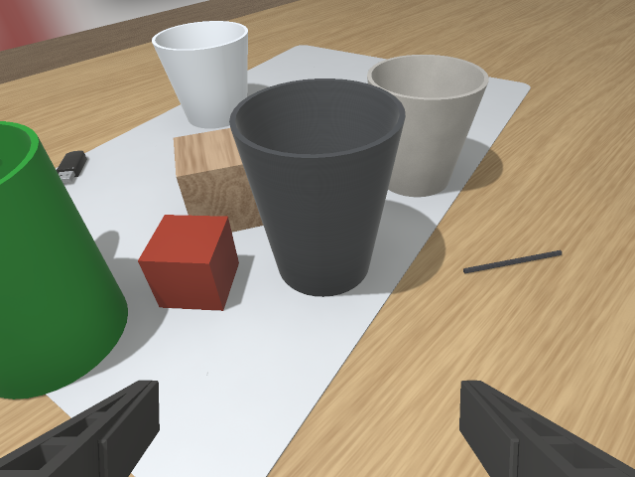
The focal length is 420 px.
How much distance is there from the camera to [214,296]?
24.5 cm

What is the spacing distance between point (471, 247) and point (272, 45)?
486 millimetres

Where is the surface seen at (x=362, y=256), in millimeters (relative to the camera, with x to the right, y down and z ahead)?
(26, 11, 243)

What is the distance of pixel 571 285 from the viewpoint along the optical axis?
258mm

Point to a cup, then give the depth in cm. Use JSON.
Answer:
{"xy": [319, 191], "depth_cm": 19.2}

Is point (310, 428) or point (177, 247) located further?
point (177, 247)

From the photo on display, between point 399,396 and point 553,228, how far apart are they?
178 millimetres

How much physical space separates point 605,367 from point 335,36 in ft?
1.929

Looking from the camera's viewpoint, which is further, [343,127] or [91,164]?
[91,164]

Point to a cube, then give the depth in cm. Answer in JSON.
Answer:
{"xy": [214, 179], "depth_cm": 27.5}

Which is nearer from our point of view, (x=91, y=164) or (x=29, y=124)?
(x=91, y=164)

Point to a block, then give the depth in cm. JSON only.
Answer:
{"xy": [190, 262], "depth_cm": 22.7}

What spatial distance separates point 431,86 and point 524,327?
199mm

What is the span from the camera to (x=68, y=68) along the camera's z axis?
0.591m

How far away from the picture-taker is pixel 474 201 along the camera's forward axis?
325 millimetres

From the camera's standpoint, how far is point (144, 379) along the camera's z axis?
0.221 meters

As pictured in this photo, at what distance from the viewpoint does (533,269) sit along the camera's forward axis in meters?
0.270

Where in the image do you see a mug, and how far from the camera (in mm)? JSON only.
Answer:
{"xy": [48, 277], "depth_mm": 188}

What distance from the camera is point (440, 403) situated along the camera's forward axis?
0.676 feet

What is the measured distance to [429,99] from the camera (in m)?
0.264

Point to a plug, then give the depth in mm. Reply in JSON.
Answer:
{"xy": [71, 165], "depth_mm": 370}

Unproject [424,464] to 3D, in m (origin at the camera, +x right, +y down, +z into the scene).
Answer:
(0.048, 0.101, 0.186)
